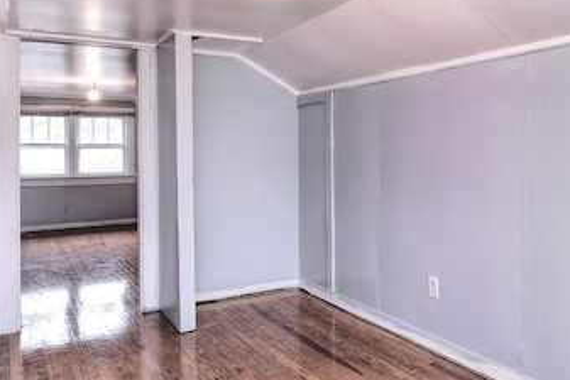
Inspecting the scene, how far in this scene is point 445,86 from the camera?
3.43m

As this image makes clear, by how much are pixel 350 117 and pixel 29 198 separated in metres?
6.76

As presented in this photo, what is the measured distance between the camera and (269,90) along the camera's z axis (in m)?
5.30

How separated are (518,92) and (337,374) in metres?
2.03

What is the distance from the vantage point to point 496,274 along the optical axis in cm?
310

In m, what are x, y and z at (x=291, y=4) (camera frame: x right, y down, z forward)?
(0.05, -1.19, 3.38)

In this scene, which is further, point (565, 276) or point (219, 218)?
point (219, 218)

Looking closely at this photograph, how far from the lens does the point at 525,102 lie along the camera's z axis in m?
2.82

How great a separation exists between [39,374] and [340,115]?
288 cm

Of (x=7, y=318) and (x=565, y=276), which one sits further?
(x=7, y=318)

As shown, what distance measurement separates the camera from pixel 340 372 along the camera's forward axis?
11.2 ft

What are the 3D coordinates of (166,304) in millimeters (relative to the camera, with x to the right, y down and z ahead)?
(-953, 948, 4726)

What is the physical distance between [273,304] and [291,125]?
5.73 ft

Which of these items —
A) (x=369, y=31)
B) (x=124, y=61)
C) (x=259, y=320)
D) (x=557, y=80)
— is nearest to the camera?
(x=557, y=80)

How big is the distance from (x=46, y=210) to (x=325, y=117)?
6355 millimetres

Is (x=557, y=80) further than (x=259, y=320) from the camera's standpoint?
No

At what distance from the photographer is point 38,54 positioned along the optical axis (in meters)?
5.59

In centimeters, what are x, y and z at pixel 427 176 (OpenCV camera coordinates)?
(100, -10, 365)

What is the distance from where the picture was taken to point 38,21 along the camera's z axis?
3.91 meters

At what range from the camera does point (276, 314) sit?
466 cm

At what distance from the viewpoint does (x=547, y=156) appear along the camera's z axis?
2703 mm

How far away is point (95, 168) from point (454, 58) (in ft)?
26.2

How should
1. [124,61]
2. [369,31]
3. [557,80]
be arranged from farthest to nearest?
[124,61] > [369,31] > [557,80]
